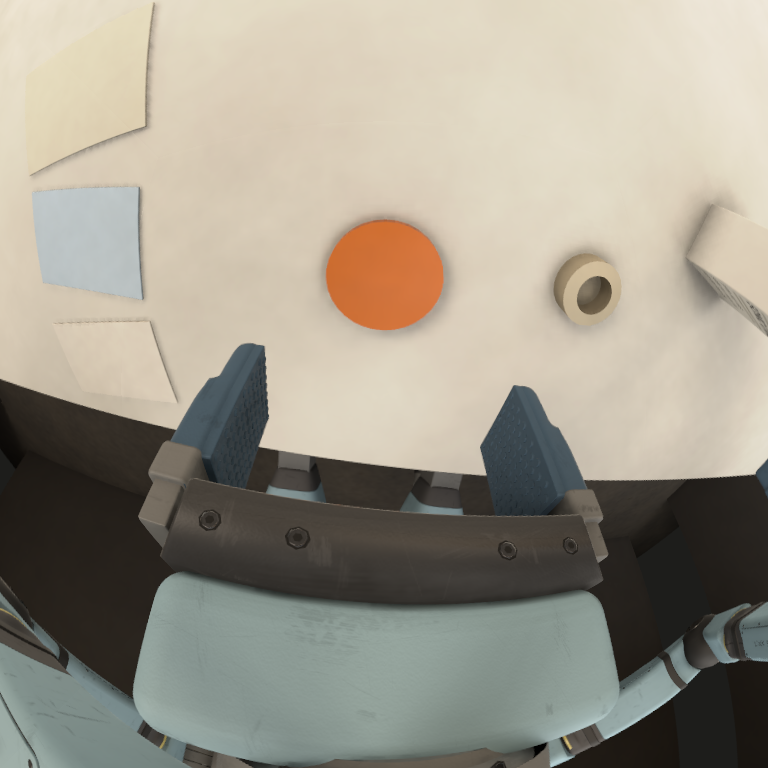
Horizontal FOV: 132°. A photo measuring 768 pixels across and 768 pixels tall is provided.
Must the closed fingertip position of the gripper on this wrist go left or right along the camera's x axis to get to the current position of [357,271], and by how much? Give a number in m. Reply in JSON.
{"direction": "left", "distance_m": 0.021}

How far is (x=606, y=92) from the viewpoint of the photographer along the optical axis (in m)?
0.14

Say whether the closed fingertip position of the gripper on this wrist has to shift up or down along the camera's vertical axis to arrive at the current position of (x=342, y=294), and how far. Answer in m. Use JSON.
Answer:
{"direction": "up", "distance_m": 0.077}

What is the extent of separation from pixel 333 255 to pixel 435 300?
8.6cm

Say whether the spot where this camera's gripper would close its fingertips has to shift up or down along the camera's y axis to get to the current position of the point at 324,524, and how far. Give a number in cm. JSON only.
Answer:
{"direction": "down", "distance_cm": 2.0}

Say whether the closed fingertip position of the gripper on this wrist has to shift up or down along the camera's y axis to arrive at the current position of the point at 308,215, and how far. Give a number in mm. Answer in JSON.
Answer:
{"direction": "up", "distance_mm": 132}

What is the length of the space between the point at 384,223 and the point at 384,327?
8.6 centimetres

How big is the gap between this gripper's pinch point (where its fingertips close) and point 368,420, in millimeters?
225

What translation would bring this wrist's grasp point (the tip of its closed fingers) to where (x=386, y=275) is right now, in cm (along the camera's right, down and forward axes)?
(0.1, -8.9, 11.2)

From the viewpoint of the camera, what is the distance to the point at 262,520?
58 mm

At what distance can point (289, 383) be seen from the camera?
323mm

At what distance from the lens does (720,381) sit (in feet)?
1.02

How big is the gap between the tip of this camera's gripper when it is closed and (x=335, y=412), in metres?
0.22

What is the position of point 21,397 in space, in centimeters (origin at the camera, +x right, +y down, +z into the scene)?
(-263.7, 9.8, 139.3)

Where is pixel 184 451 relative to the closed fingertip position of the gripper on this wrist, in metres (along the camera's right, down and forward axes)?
(-0.050, 0.009, -0.060)

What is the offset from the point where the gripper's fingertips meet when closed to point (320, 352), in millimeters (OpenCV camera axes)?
(-58, -36, 168)

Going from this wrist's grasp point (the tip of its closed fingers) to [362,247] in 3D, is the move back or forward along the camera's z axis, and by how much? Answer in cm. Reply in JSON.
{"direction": "forward", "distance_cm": 9.8}

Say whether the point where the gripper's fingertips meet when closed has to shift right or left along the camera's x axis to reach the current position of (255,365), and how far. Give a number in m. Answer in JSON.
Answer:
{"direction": "left", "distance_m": 0.043}

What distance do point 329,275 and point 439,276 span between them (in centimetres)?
8.3

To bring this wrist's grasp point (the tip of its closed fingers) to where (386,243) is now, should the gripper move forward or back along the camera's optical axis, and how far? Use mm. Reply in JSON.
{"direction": "forward", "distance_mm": 96}
